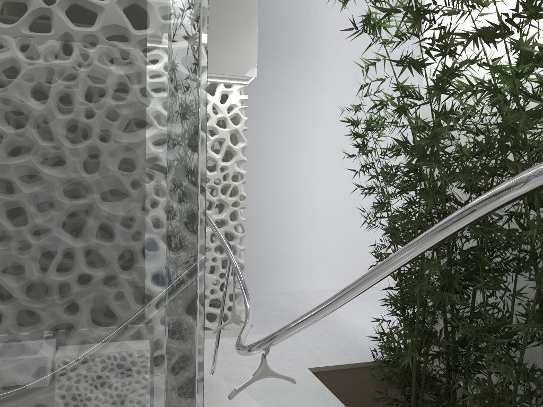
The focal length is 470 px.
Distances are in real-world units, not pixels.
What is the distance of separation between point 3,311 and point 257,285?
7.49 metres

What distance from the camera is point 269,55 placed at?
26.8 feet

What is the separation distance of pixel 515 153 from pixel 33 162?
2.51 metres

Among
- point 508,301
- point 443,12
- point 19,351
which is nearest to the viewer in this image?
point 19,351

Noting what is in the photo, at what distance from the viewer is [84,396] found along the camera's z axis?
0.92 metres

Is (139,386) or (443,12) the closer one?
(139,386)

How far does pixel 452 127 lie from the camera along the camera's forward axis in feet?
10.0

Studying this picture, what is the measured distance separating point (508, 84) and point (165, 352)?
253 centimetres

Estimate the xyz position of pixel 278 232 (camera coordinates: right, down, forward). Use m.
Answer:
(0.13, 0.51, 8.34)

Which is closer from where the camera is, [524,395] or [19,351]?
[19,351]

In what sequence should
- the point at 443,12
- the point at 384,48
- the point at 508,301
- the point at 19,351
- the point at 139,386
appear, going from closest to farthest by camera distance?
the point at 19,351
the point at 139,386
the point at 443,12
the point at 508,301
the point at 384,48

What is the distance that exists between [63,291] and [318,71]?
26.4 feet

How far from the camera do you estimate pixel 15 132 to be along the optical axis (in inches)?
34.1

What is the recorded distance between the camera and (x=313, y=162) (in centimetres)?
848

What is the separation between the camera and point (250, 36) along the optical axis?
5.34 metres

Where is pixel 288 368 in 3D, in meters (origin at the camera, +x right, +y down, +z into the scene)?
(0.17, 1.69, 4.83)

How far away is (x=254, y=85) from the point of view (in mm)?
8111

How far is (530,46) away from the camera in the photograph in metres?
2.50

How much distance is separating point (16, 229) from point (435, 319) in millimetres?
4290

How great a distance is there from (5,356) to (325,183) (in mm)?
7863

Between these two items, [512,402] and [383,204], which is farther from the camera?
[383,204]

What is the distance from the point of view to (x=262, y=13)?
26.6ft

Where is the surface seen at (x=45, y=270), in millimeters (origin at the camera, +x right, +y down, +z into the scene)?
(-428, 127, 890)
